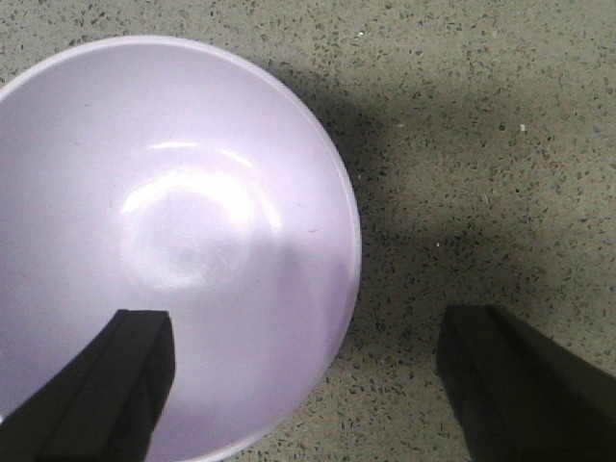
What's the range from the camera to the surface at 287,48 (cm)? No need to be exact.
Roughly 21 centimeters
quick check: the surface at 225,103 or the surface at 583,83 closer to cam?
The surface at 225,103
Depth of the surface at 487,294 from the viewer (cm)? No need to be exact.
Roughly 21 centimeters
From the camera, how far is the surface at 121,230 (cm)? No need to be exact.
Roughly 19 centimeters
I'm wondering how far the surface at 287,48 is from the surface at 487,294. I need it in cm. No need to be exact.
Roughly 14 centimeters
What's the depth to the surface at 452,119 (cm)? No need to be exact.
Roughly 21 centimeters
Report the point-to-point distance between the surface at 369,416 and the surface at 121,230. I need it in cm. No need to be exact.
Roughly 13 centimeters
